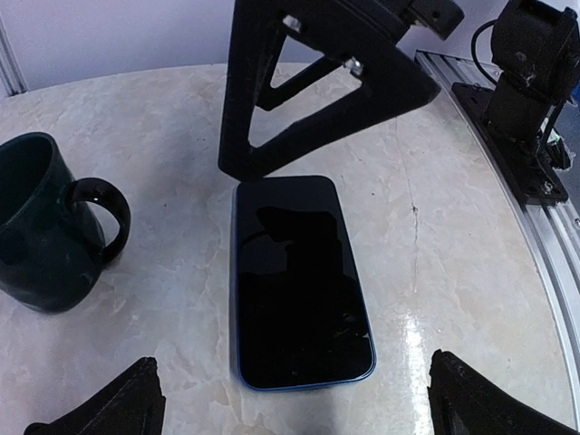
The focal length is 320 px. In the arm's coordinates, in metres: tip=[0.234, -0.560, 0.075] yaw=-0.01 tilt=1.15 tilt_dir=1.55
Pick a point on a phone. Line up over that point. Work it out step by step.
Phone: at (303, 334)
Where the gripper would land: (294, 401)
Error right in the image ≈ 0.005 m
Error up in the image ≈ 0.034 m
Image right, in the arm's axes = (cos(yaw), sin(yaw)) = (cos(-0.01), sin(-0.01)) = (1.000, -0.010)
Image up, in the arm's axes = (-sin(yaw), cos(yaw)) = (0.010, 1.000)
Move = error right · image right + error up · image up = 0.005 · (1.000, -0.010) + 0.034 · (0.010, 1.000) = (0.005, 0.034) m
Goal = tip + move = (0.234, -0.560) + (0.005, 0.034) = (0.239, -0.526) m
Length of the move = √(0.005² + 0.034²) = 0.034 m
Already lined up (within 0.02 m)? 0.034 ≥ 0.02, so no
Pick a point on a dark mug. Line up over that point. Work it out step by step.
Dark mug: at (55, 256)
Where the gripper would land: (294, 401)
Error right in the image ≈ -0.131 m
Error up in the image ≈ 0.056 m
Image right, in the arm's axes = (cos(yaw), sin(yaw)) = (cos(-0.01), sin(-0.01)) = (1.000, -0.010)
Image up, in the arm's axes = (-sin(yaw), cos(yaw)) = (0.010, 1.000)
Move = error right · image right + error up · image up = -0.131 · (1.000, -0.010) + 0.056 · (0.010, 1.000) = (-0.130, 0.057) m
Goal = tip + move = (0.234, -0.560) + (-0.130, 0.057) = (0.104, -0.503) m
Length of the move = √((-0.130)² + 0.057²) = 0.142 m
Already lined up (within 0.02 m)? 0.142 ≥ 0.02, so no
